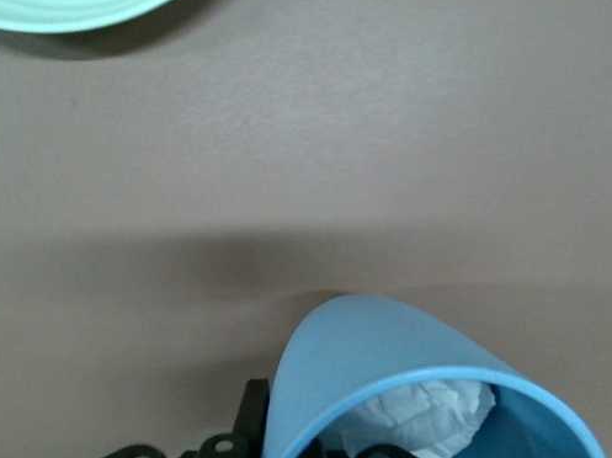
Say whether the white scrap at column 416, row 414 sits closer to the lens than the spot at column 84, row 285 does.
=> Yes.
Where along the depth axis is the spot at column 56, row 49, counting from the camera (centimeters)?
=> 20.3
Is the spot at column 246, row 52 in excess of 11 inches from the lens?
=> No.
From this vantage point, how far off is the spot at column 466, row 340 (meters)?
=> 0.176
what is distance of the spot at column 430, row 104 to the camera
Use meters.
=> 0.213
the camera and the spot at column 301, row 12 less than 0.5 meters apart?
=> Yes.
